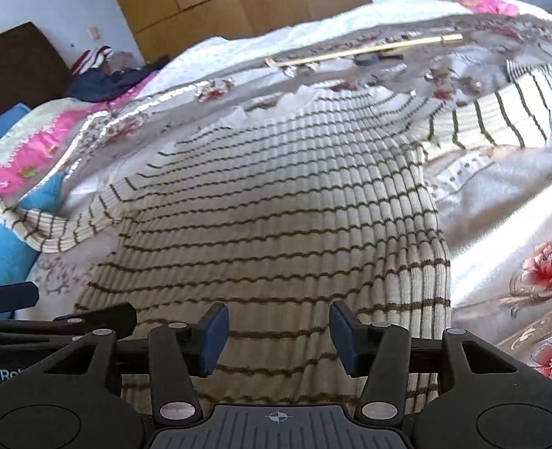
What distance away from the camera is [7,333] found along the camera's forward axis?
9.3 centimetres

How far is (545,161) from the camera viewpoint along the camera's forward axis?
26.2 cm

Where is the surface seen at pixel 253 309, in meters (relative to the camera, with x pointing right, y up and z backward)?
(-0.017, -0.063, -0.251)

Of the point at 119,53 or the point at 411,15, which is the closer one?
the point at 411,15

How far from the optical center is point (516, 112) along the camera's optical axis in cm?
28.0

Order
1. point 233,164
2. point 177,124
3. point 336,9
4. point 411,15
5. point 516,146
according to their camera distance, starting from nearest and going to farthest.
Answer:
point 516,146, point 233,164, point 177,124, point 411,15, point 336,9

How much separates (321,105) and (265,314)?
332 mm

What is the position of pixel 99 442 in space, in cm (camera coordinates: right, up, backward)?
(-3.0, -3.6, -4.3)

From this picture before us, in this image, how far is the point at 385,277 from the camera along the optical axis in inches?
8.47

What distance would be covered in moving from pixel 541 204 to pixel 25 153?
1.118 meters

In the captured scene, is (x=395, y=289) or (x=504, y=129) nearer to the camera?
(x=395, y=289)

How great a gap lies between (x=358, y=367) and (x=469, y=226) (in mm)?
216

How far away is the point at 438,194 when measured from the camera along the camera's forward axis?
29.3cm

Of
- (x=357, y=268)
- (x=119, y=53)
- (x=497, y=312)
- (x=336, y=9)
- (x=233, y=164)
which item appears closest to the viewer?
(x=497, y=312)

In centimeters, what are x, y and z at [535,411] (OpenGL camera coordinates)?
(5.0, -3.6, -4.5)

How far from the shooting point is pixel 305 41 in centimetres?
93.6

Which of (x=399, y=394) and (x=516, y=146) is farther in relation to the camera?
(x=516, y=146)

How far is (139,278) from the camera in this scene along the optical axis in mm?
321

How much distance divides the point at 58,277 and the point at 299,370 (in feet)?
1.123

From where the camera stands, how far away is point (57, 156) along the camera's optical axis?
84.6 centimetres

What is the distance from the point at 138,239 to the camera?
1.191 ft

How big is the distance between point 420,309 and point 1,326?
0.219 m

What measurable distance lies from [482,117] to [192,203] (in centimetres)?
33.4
